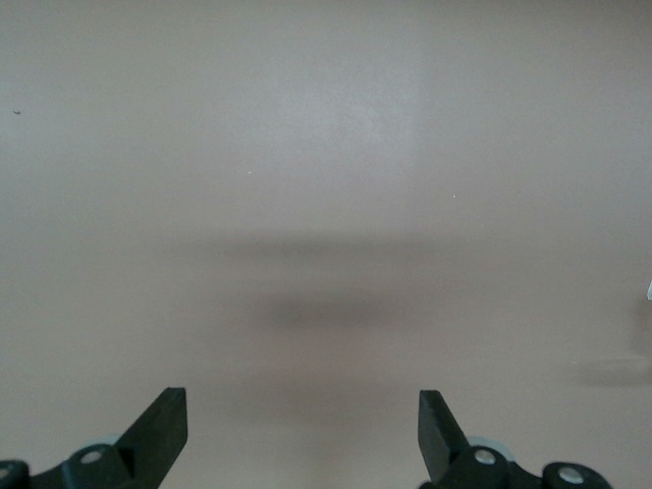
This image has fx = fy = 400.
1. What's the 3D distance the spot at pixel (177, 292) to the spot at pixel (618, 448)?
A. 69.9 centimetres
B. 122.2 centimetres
A.
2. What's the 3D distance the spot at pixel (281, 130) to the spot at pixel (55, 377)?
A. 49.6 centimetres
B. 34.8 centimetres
A.
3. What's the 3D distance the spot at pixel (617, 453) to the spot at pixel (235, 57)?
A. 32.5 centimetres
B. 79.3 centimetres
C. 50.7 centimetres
B.
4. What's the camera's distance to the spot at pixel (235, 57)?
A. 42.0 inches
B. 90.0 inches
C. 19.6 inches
C.
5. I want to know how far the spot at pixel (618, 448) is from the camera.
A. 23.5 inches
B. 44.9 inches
A.
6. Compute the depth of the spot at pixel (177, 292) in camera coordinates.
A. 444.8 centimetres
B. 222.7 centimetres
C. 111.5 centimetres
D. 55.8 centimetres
D.
